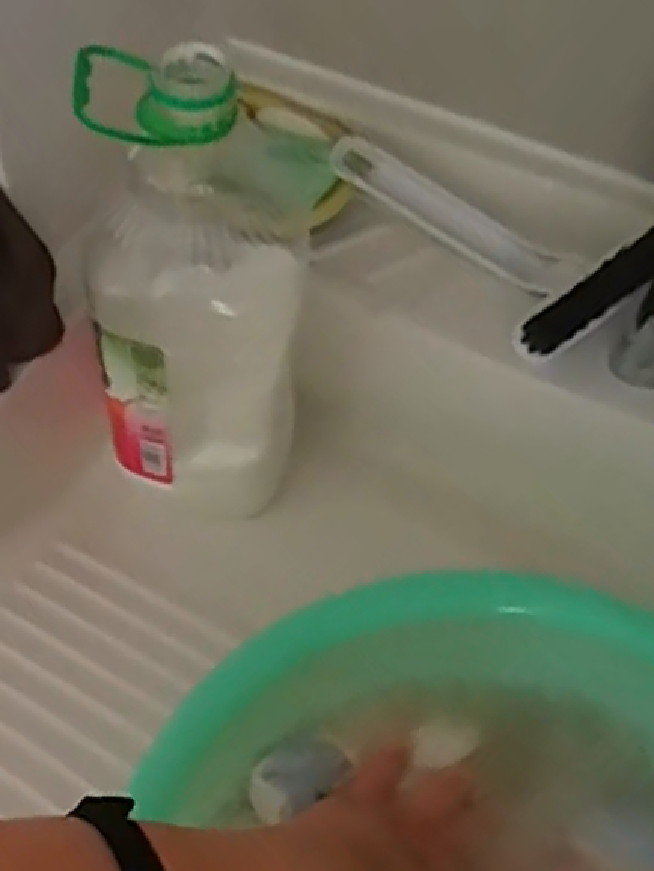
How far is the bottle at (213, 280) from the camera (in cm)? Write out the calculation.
Endpoints: (183, 48), (216, 515)
Real size ≈ 26.8 cm
Size in pixels = sqrt((216 - 183)^2 + (515 - 48)^2) = 468 px
Focal length ≈ 1040 px
Depth = focal length * real size / size in pixels = 1040 * 26.8 / 468 = 59.6 cm
